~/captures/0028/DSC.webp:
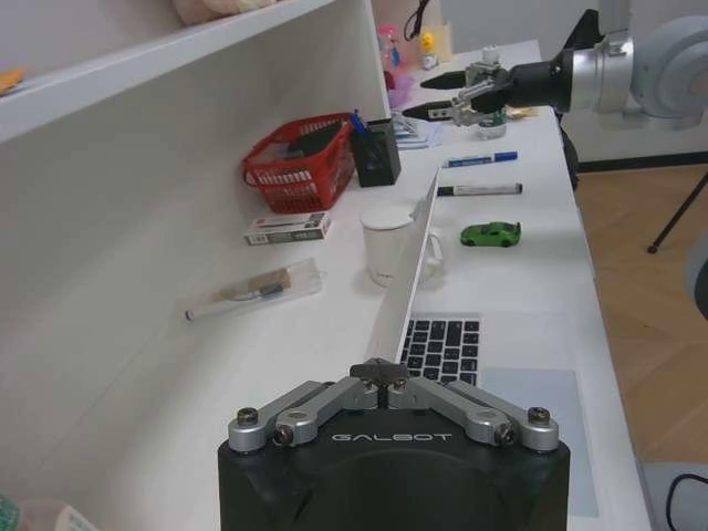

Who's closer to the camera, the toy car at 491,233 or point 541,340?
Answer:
point 541,340
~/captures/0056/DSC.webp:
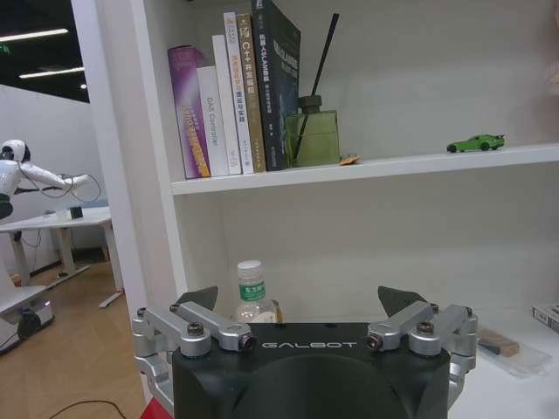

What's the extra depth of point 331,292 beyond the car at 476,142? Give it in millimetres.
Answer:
approx. 232 mm
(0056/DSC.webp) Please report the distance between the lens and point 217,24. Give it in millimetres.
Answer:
approx. 671 mm
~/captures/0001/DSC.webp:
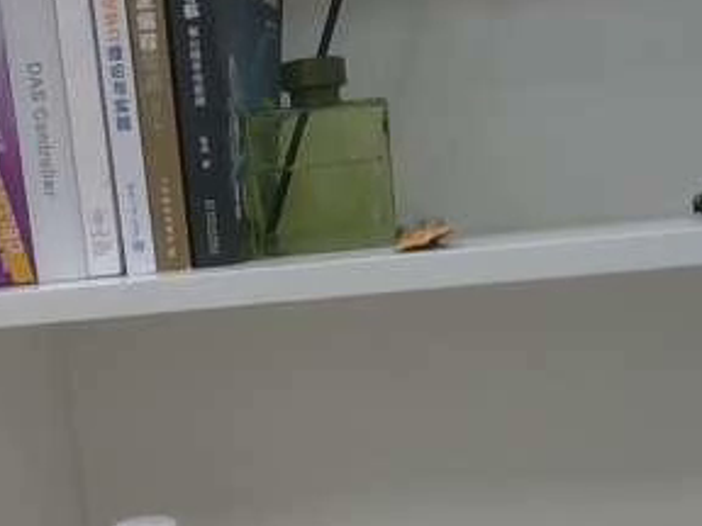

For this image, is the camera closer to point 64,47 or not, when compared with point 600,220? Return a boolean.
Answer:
true
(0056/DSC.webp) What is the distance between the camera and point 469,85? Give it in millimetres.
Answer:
approx. 652 mm
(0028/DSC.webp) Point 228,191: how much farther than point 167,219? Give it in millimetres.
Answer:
approx. 140 mm
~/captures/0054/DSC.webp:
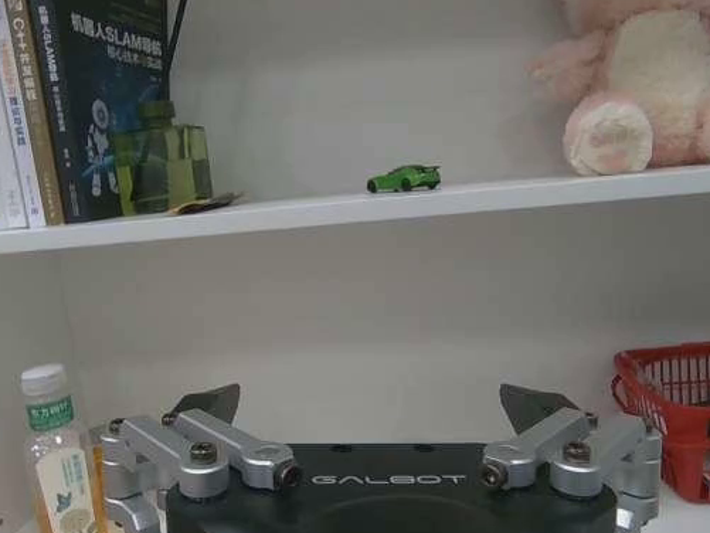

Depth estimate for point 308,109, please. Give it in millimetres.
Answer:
approx. 683 mm
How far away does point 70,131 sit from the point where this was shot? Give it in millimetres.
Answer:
approx. 519 mm
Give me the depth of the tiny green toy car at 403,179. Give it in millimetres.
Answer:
approx. 528 mm
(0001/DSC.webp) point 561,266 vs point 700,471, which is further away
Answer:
point 700,471
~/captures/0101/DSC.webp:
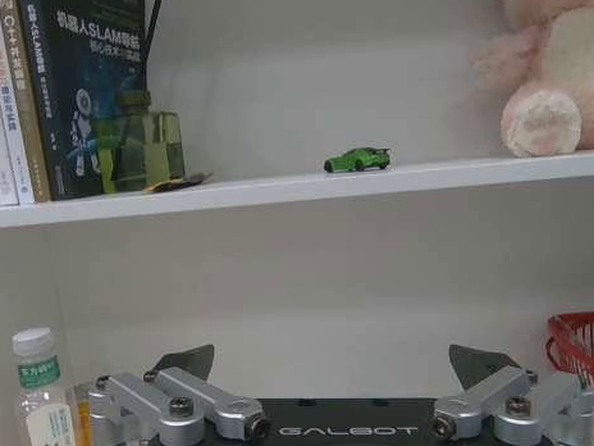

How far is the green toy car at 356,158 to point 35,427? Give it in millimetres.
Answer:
approx. 449 mm
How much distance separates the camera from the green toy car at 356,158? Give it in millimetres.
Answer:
approx. 531 mm
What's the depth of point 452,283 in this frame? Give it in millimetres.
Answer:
approx. 702 mm
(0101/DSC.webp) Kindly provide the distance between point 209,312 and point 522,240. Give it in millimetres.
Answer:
approx. 457 mm
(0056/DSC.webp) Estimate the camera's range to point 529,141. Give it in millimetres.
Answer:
approx. 660 mm
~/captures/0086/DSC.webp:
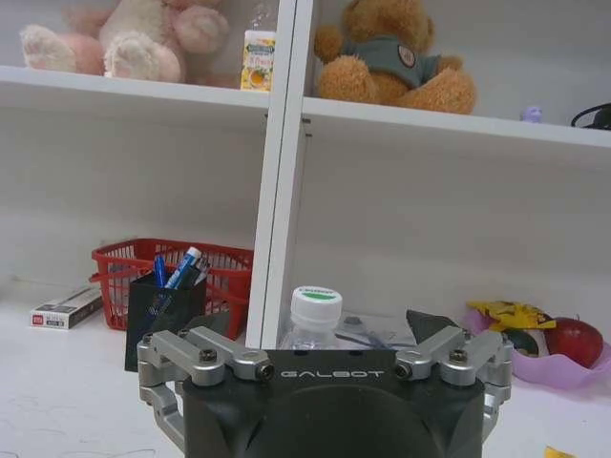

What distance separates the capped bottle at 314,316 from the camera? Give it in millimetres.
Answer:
approx. 226 mm
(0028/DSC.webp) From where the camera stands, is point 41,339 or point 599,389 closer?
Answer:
point 599,389
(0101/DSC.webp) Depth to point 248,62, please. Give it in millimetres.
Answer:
approx. 687 mm
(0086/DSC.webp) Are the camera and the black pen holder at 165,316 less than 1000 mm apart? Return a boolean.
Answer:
true
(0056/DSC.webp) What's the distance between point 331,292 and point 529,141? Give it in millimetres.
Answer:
approx. 495 mm
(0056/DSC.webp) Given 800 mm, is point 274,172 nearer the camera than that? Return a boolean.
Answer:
true
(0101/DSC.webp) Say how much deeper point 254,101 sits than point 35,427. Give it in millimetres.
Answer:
approx. 157 mm
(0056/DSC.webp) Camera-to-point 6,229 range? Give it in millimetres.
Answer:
approx. 2985 mm
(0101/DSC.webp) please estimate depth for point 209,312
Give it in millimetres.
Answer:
approx. 746 mm
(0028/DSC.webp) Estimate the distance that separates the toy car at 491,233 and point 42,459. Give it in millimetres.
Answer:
approx. 594 mm
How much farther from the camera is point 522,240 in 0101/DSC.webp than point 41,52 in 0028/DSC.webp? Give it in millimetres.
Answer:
199 mm
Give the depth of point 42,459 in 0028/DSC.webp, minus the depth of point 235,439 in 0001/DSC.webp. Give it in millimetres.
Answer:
-260 mm
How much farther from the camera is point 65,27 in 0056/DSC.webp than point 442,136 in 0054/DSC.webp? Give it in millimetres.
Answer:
4483 mm
